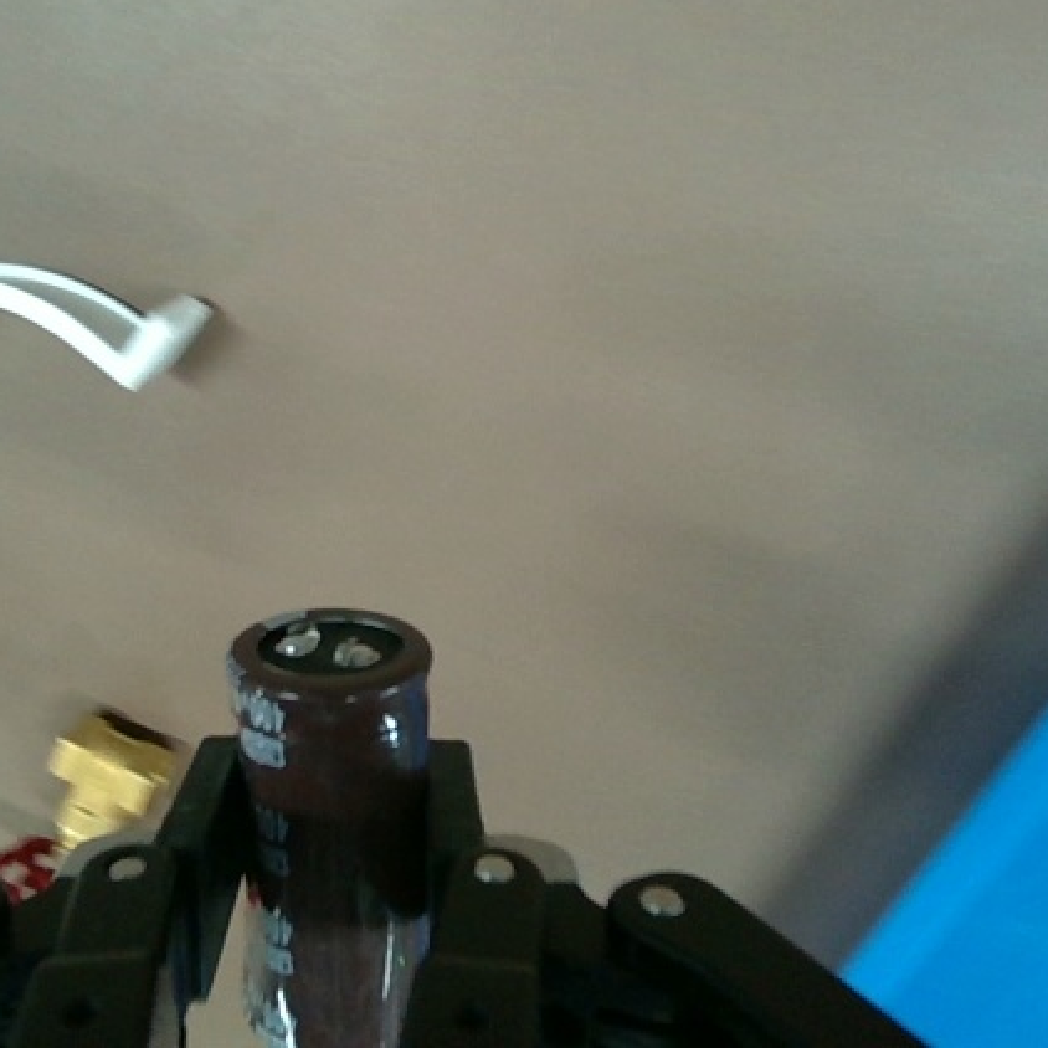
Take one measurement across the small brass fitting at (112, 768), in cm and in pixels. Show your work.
Real size ≈ 3.7 cm
Edges: (65, 787), (172, 746)
Size in the image = √((172 − 65)² + (787 − 746)²) = 115 px
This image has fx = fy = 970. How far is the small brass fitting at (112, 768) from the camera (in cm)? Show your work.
Depth = focal length × real size ÷ size in the image = 970 × 3.7 ÷ 115 = 31.2 cm
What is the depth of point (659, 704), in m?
0.295
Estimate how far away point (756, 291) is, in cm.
25.3
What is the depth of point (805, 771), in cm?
29.2
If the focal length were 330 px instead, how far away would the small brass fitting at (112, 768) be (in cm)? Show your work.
Depth = focal length × real size ÷ size in the image = 330 × 3.7 ÷ 115 = 10.6 cm
